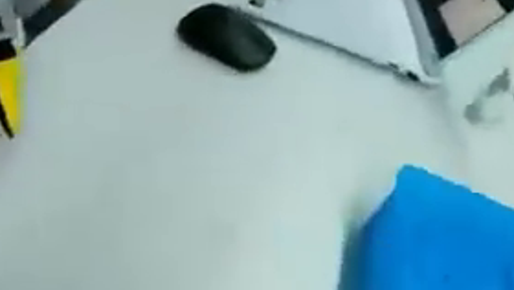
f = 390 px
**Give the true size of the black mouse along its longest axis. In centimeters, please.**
9.6 cm.

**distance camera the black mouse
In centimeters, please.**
Approximately 35.4 cm.

